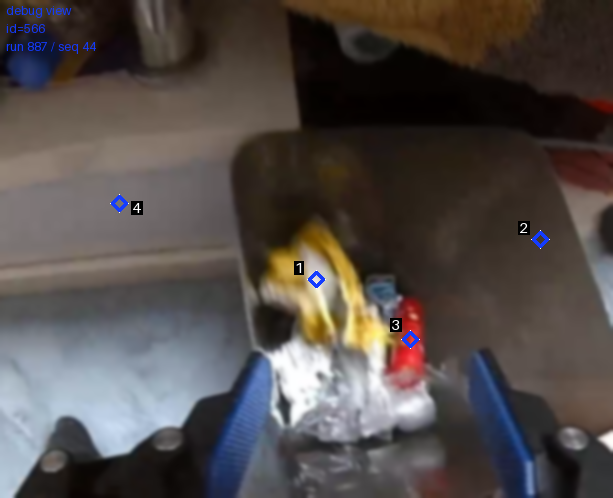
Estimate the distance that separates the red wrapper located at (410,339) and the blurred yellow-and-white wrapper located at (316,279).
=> About 4.6cm apart.
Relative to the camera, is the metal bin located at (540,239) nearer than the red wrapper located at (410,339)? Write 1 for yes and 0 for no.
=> 0
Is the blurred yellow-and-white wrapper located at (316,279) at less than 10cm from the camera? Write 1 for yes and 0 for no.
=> 0
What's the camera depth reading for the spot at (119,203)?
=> About 25.6cm from the camera.
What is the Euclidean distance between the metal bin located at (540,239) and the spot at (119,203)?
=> Roughly 26.2cm.
